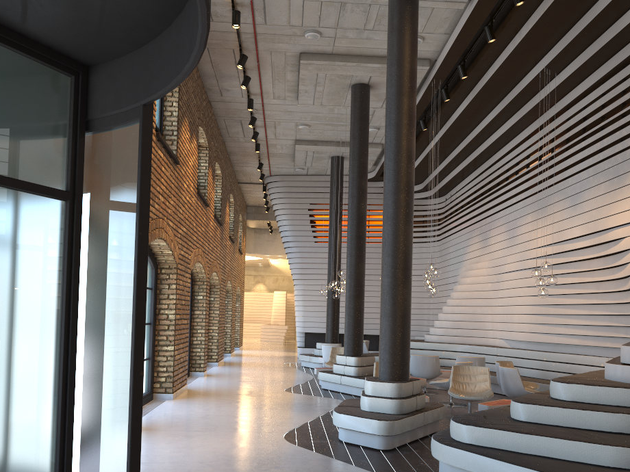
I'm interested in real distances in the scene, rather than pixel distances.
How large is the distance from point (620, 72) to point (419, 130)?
20.7ft

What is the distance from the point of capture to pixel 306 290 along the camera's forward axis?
20353 mm

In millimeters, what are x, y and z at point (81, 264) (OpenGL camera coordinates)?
(-1228, -151, -3184)

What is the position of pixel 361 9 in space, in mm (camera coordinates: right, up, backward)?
(712, 3421, -9586)

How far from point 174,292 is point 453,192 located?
10722 mm

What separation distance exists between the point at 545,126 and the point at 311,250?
991 cm

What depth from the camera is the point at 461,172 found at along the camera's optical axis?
642 inches

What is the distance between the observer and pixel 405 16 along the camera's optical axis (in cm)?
761

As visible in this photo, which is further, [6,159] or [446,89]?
[446,89]

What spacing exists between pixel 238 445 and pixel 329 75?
760 cm

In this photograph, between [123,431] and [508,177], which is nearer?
[123,431]

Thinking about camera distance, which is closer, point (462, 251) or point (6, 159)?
point (6, 159)

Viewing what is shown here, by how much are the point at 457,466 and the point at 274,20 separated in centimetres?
761

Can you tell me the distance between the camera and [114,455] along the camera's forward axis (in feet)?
9.49

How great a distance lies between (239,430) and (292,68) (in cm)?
721

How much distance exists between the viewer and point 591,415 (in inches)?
196

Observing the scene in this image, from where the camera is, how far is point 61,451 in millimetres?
2959

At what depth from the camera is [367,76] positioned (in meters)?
11.8

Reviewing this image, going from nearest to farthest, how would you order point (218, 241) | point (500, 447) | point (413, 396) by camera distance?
point (500, 447), point (413, 396), point (218, 241)

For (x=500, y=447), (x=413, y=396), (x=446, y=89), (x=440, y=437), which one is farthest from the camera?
(x=446, y=89)

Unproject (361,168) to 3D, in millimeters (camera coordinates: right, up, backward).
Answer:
(893, 1289, -11874)

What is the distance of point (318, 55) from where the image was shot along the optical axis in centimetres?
1117

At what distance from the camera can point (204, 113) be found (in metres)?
13.0
